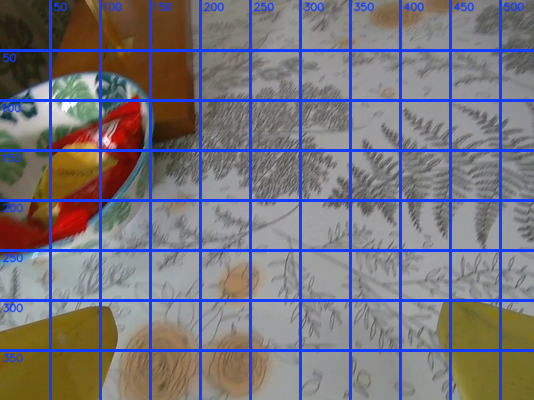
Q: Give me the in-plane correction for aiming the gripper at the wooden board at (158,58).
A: 94mm to the left, 61mm up
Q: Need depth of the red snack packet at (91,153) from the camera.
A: 184mm
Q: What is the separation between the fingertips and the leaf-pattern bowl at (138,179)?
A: 107mm
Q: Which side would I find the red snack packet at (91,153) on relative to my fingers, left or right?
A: left
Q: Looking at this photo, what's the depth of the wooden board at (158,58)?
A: 266mm
